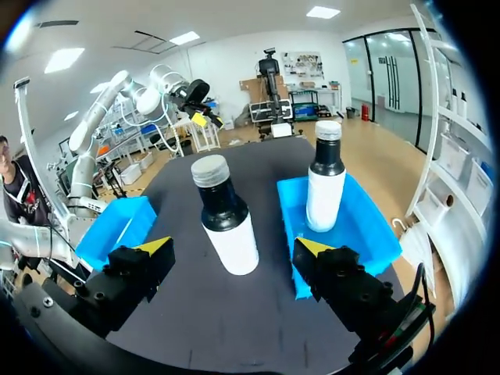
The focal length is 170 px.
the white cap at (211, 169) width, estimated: 3.8 centimetres
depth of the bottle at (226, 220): 18.7 centimetres
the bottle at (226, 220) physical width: 5.9 centimetres
